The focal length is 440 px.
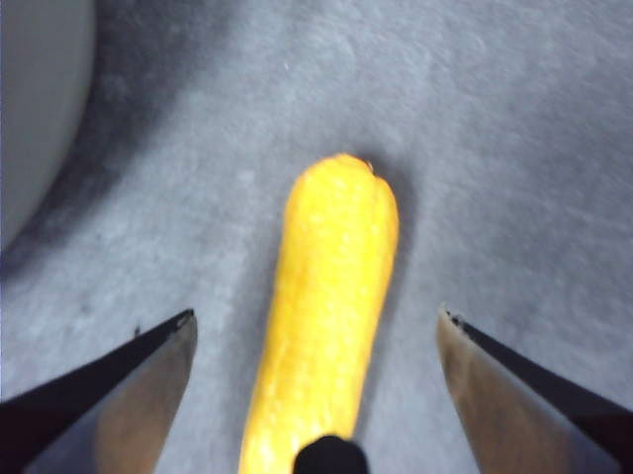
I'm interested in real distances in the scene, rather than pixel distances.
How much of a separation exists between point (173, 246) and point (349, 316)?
83 millimetres

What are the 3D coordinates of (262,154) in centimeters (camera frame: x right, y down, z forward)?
(-2.6, -3.4, 18.7)

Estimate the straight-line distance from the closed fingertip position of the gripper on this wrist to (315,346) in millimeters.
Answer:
22

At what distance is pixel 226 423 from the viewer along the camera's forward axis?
0.571 ft

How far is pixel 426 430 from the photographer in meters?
0.171

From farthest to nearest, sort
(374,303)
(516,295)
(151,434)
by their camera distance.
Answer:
(516,295), (374,303), (151,434)

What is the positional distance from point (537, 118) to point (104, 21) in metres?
0.190

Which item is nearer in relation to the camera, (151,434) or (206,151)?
(151,434)

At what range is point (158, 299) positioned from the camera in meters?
0.181

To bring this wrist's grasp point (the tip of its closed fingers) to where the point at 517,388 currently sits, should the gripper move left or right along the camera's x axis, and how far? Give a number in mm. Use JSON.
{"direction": "right", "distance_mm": 39}

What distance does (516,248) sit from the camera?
17.8 centimetres

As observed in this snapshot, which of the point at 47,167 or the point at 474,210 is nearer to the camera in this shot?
the point at 47,167

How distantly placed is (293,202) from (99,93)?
10.6 cm

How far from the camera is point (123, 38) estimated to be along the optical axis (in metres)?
0.195

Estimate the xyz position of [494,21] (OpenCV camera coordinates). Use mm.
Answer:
(72, -91, 191)

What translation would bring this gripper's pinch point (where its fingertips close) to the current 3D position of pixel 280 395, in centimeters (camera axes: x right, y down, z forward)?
(-1.5, 2.2, 1.9)

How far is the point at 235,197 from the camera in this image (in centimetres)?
18.5

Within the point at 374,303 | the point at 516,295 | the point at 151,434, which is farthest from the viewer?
the point at 516,295

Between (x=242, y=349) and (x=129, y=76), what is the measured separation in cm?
12.6

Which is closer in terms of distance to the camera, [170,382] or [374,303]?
[170,382]

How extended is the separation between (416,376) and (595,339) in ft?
0.230

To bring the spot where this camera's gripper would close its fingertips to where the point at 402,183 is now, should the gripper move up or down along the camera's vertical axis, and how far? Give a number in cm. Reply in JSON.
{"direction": "up", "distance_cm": 5.1}

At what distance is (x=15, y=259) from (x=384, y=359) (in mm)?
157

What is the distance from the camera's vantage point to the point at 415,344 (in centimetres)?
17.5

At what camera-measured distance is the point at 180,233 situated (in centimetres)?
18.4

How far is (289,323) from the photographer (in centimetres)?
14.6

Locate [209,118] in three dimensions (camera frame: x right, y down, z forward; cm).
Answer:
(-4.9, -5.0, 19.0)
